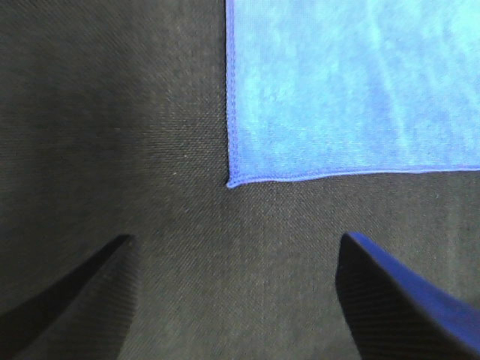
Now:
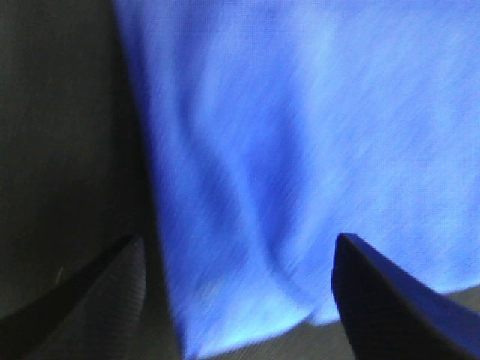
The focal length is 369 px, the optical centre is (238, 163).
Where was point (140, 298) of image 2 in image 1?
on the gripper
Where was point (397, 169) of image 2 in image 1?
out of view
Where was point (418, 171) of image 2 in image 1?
out of view
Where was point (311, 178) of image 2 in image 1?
out of view
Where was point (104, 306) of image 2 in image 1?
on the gripper
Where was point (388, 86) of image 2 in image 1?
out of view
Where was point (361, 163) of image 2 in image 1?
out of view
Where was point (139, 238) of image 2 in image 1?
on the gripper
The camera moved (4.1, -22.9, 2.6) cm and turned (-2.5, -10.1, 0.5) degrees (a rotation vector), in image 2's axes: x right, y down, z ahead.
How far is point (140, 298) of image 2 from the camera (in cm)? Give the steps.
In image 1: it moves with the camera, so can't triangulate
Depth ≈ 11.5 cm
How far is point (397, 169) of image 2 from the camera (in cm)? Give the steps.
In image 1: out of view, so can't triangulate
Depth ≈ 18.8 cm
